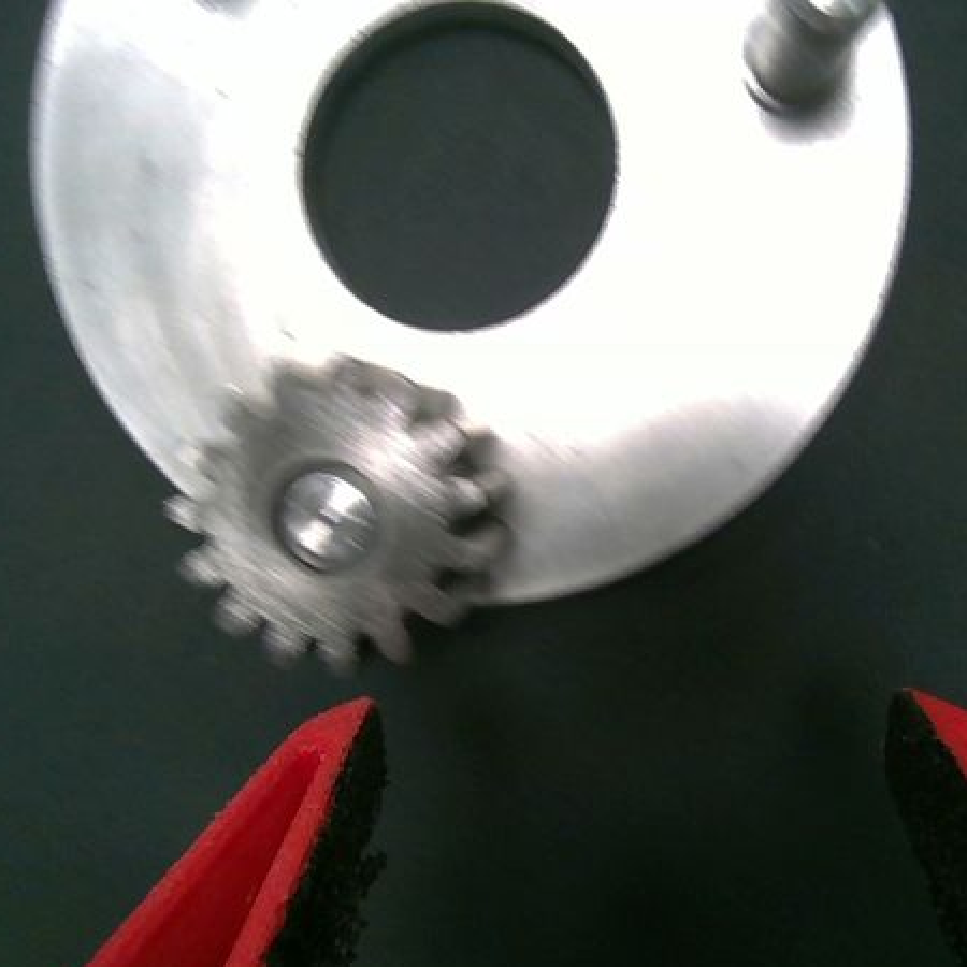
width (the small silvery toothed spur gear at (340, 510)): 38 mm.
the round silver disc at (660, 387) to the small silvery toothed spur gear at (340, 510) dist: 53 mm.
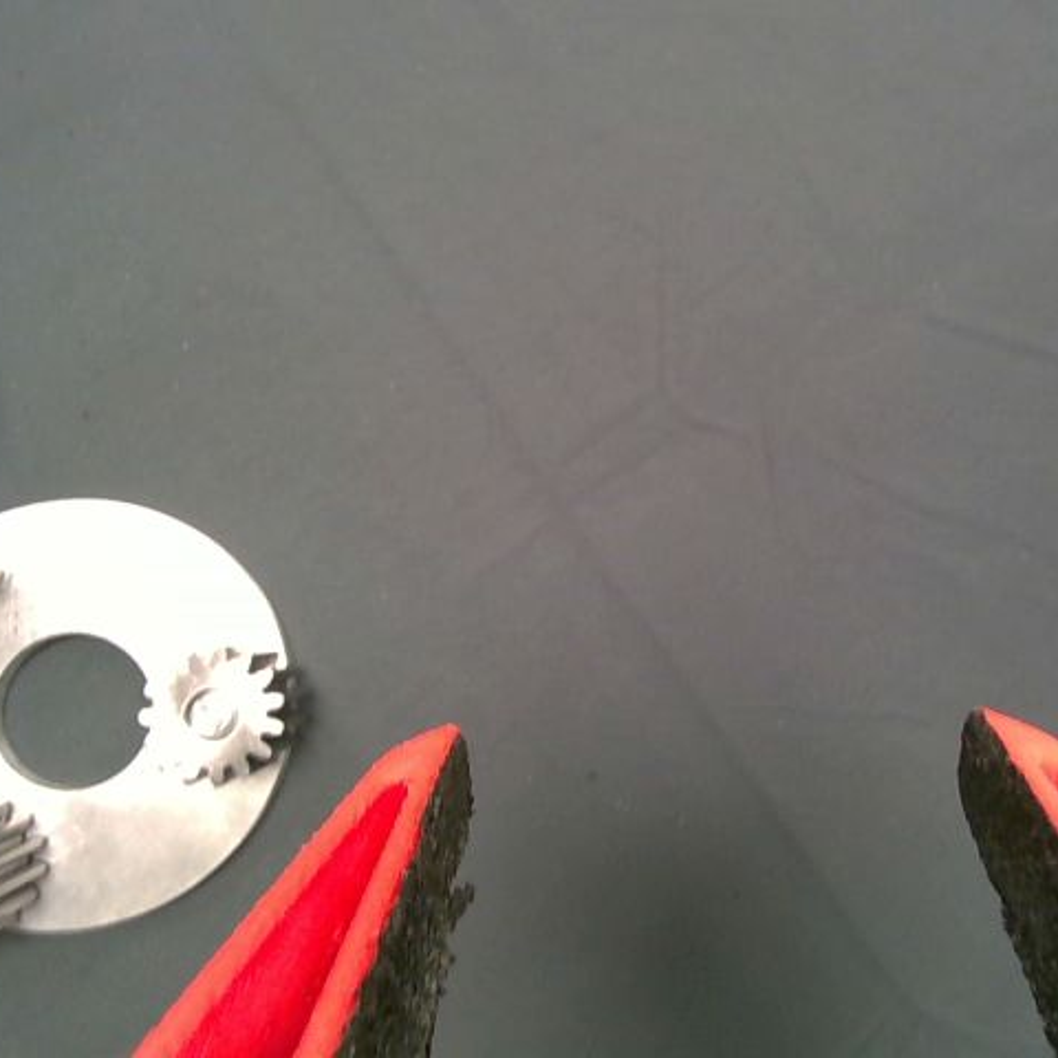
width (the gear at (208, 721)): 41 mm.
